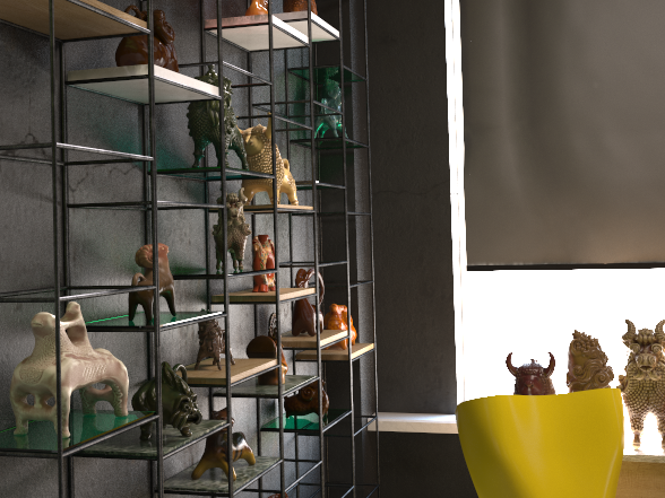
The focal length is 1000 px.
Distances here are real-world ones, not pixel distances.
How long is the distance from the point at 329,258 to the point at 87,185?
2406 millimetres

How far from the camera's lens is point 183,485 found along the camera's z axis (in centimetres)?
320

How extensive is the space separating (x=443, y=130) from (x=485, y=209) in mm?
467

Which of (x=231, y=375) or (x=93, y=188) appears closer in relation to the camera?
(x=93, y=188)

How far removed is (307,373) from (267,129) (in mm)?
1543

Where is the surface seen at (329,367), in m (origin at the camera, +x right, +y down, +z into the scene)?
(-0.02, 0.60, 5.12)

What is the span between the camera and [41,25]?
2.48 meters

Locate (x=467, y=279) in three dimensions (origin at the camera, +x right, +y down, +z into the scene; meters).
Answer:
(0.73, 0.16, 5.50)

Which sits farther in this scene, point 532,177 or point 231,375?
point 532,177

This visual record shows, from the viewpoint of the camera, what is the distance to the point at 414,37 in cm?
526

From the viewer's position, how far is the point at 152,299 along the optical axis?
279cm

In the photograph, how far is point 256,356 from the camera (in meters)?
3.75

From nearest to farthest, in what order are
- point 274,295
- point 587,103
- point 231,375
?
point 231,375 < point 274,295 < point 587,103

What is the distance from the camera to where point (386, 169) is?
17.4 ft

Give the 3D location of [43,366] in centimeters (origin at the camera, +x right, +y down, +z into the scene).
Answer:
(-66, 27, 229)

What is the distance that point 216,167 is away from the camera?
3.11m

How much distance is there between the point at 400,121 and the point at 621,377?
173cm

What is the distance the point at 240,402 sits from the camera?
3946mm

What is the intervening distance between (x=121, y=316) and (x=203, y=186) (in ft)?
2.62

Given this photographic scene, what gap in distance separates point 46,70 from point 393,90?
9.59ft

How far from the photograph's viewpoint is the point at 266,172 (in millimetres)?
3708

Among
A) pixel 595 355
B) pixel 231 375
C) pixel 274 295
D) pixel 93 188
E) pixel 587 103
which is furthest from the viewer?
pixel 587 103
